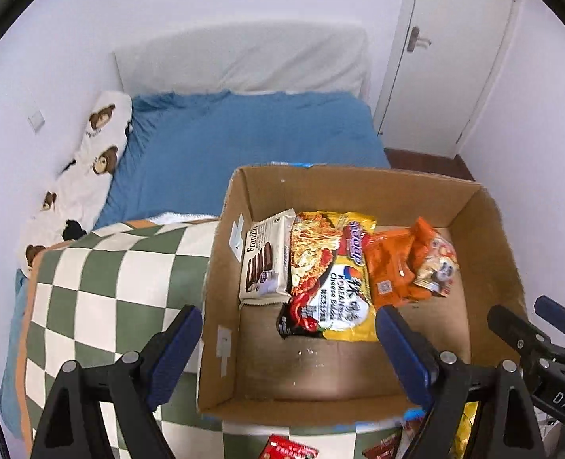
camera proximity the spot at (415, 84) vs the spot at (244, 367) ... The spot at (244, 367).
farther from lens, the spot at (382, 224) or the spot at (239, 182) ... The spot at (382, 224).
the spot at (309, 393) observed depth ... 22 cm.
